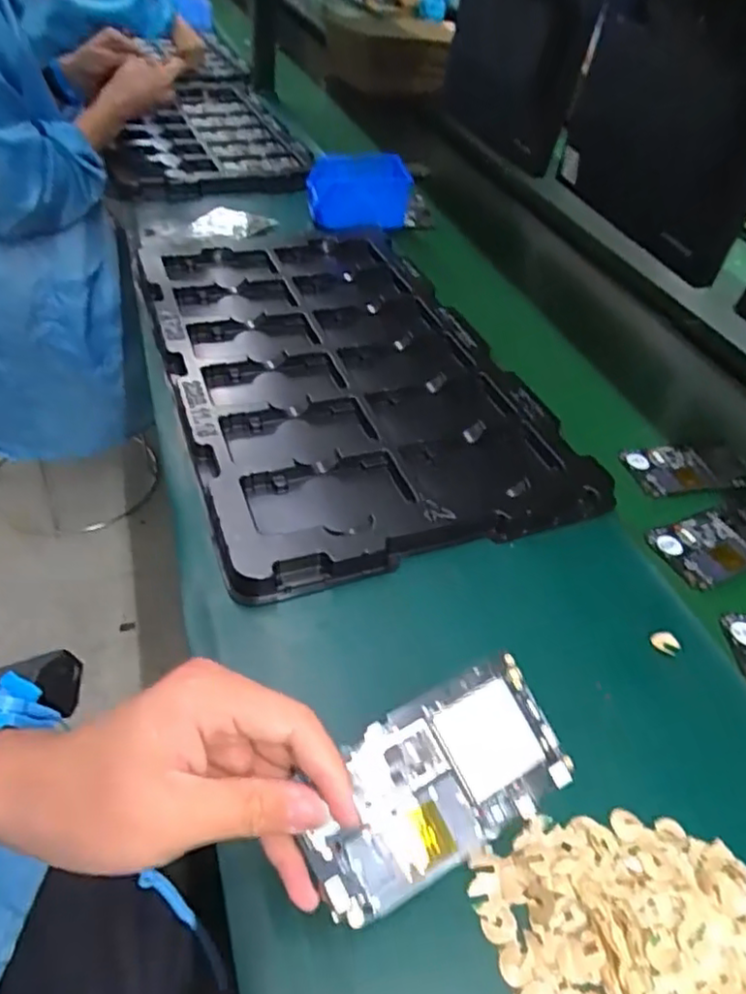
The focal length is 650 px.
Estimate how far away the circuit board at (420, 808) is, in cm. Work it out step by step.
Edges: (308, 869), (541, 709)
Actual span ≈ 12.8 cm
Span in the image = √((541 − 308)² + (869 − 709)²) = 283 px
Depth = focal length × actual span / span in the image = 650 × 12.8 / 283 = 29.4 cm
